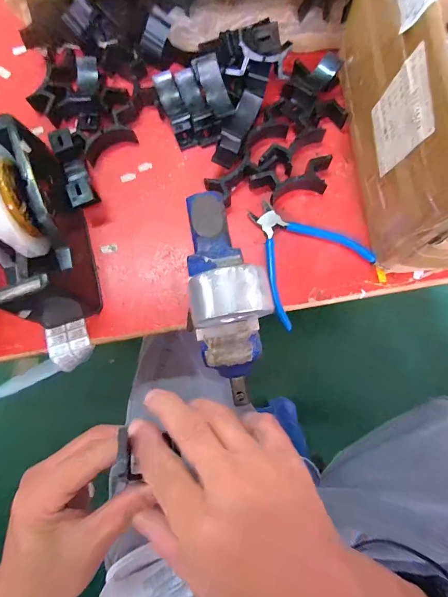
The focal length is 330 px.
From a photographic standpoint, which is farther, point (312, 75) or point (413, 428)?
point (413, 428)

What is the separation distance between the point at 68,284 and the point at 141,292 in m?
0.085

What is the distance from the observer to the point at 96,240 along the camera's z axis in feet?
1.306

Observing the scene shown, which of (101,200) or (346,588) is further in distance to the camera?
(101,200)

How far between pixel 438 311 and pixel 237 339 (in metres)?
1.236

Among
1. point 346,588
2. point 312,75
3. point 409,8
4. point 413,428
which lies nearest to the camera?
point 346,588

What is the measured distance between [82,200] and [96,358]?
0.901m

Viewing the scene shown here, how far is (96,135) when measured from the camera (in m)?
0.401

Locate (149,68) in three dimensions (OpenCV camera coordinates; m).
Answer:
(-0.099, -0.307, 0.433)

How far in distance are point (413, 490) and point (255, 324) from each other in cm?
37.3

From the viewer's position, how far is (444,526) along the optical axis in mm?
416

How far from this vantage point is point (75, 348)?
1.231 ft

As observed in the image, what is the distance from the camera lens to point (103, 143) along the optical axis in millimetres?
424

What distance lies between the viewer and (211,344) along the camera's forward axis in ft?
0.895

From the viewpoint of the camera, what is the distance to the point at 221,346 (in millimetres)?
274

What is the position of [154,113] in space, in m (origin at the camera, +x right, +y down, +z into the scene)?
(-0.091, -0.245, 0.427)

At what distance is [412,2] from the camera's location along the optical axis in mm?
240

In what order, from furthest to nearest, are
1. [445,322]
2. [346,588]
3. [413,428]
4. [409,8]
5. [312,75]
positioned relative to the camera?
[445,322] > [413,428] > [312,75] > [409,8] > [346,588]

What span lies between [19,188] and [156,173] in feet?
0.521

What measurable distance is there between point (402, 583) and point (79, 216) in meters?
0.434

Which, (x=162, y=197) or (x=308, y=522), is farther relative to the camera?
(x=162, y=197)

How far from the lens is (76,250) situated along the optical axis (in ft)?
1.265

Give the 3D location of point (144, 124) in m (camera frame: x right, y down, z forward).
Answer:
(-0.104, -0.230, 0.428)
